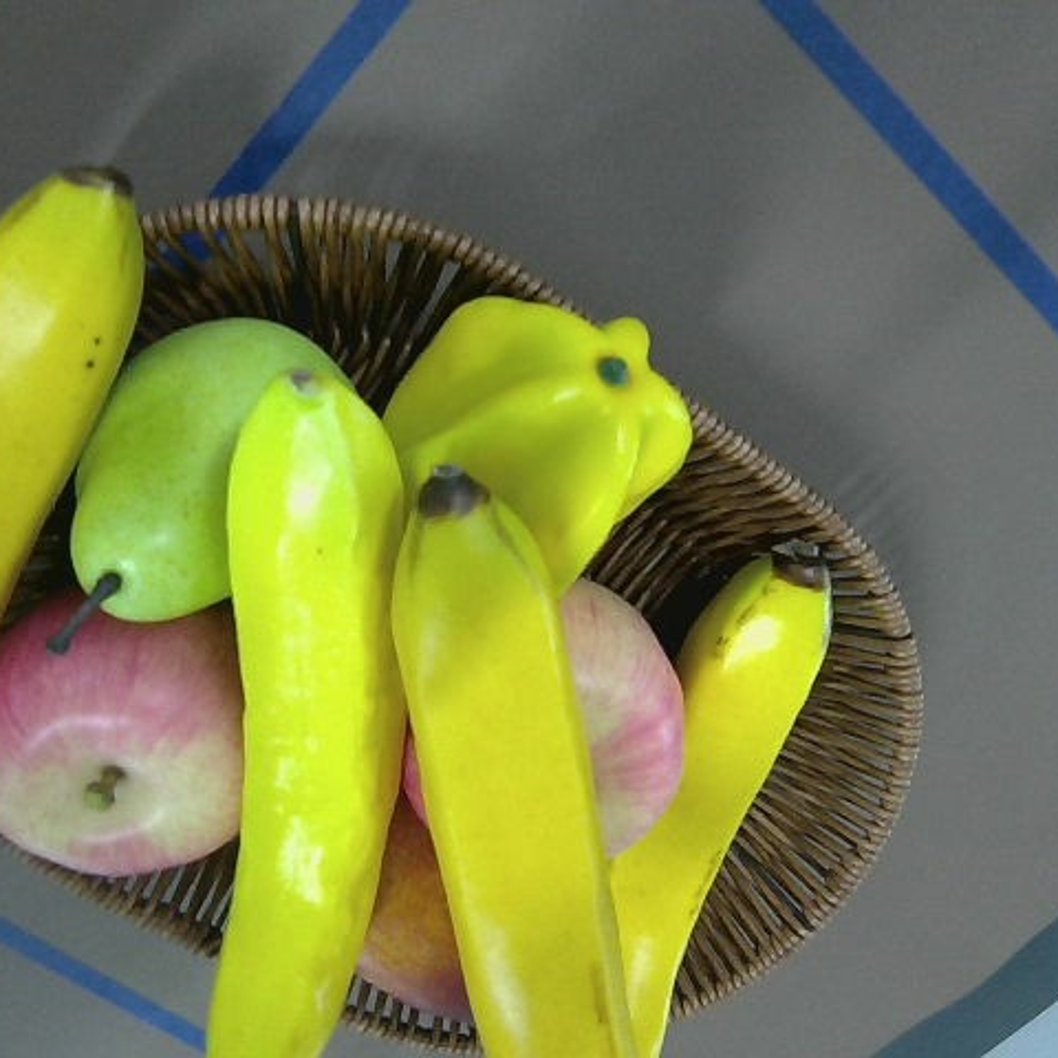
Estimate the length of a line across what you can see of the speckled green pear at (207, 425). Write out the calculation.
Actual size: about 7.4 cm
Edge pixels: (103, 606), (268, 322)
Size in pixels = sqrt((268 - 103)^2 + (606 - 322)^2) = 328 px
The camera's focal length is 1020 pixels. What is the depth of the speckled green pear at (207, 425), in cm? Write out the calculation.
Depth = focal length * actual size / size in pixels = 1020 * 7.4 / 328 = 23.0 cm
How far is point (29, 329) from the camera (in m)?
0.20
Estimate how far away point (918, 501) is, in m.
0.32
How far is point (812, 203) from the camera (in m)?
0.28
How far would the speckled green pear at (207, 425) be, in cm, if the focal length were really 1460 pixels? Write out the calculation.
Depth = focal length * actual size / size in pixels = 1460 * 7.4 / 328 = 32.9 cm
